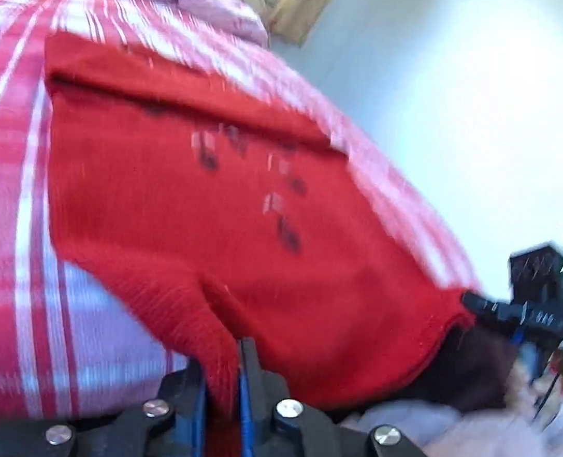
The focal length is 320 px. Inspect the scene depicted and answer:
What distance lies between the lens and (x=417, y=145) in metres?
1.74

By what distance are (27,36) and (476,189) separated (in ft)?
5.79

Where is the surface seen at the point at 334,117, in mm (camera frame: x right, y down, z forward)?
(177, -353, 966)

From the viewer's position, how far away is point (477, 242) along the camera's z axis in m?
1.37

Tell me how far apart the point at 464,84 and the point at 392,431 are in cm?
202.1

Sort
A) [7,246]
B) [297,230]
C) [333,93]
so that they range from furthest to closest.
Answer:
[333,93] > [297,230] > [7,246]

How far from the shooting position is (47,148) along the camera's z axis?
0.544 ft

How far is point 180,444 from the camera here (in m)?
0.06

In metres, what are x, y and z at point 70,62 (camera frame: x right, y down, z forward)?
(-0.191, -0.171, 0.228)

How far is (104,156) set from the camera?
0.19 m

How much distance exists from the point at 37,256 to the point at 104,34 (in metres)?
0.48

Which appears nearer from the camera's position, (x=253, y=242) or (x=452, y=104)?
(x=253, y=242)

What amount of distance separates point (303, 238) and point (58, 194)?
0.19 meters

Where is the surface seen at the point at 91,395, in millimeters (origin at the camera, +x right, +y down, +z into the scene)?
(-75, 67, 98)

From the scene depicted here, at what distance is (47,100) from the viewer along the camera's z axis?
0.20 m

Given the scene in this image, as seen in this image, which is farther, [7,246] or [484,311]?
[484,311]

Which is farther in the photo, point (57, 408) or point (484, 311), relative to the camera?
point (484, 311)

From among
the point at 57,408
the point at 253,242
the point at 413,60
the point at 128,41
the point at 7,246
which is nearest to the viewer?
the point at 57,408

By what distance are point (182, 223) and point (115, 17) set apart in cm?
70.8

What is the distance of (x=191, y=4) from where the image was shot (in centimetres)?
115.1

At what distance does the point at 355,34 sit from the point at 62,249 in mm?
2646

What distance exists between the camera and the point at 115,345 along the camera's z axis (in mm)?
114

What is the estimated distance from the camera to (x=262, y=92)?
24.50 inches
